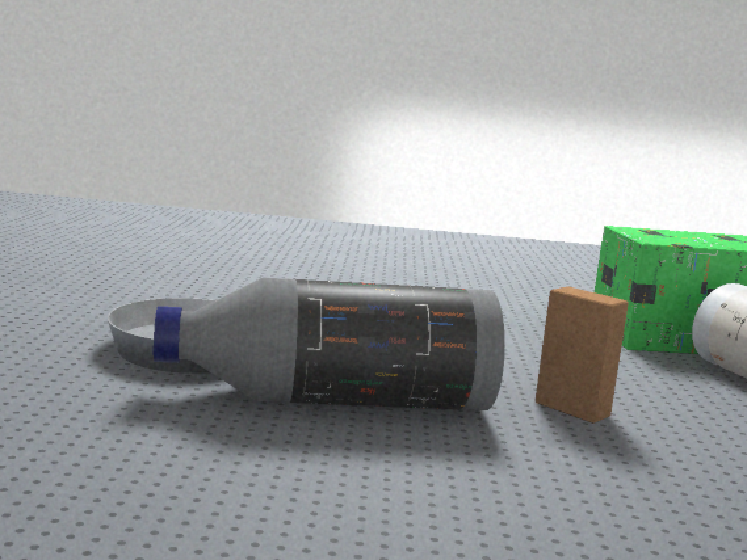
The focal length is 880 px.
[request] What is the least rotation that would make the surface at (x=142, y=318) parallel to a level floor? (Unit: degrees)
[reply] 70
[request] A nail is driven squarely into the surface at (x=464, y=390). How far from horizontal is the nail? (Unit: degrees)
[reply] 24
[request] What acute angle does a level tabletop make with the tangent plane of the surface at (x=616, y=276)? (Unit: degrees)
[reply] 90
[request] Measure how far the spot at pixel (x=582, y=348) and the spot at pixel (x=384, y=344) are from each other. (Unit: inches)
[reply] 5
